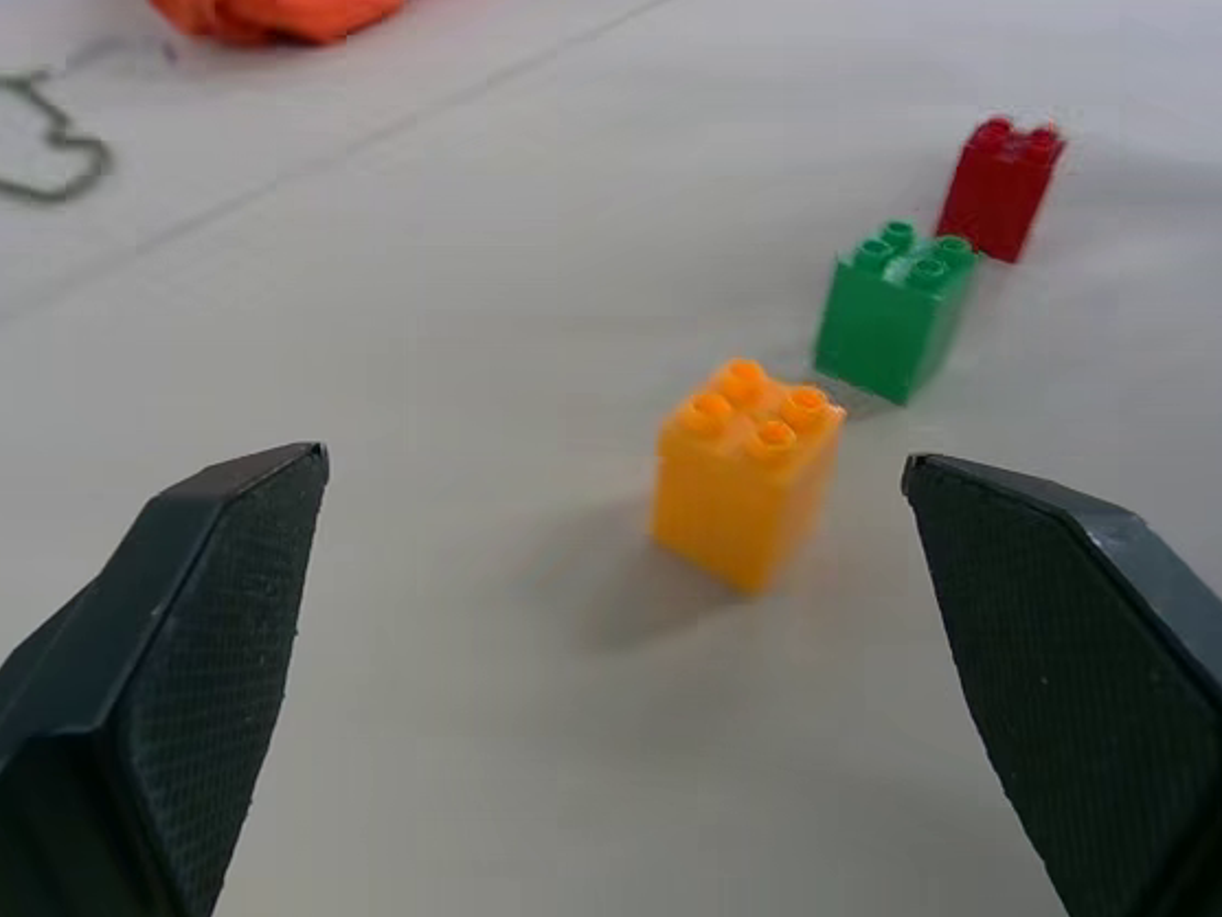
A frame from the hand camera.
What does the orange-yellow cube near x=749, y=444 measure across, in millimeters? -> 42 mm
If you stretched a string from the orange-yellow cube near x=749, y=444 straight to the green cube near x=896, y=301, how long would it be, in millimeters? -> About 87 mm apart.
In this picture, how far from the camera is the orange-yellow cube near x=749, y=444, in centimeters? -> About 19 cm from the camera.
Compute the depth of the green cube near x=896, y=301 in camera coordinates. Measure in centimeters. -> Close to 24 cm.
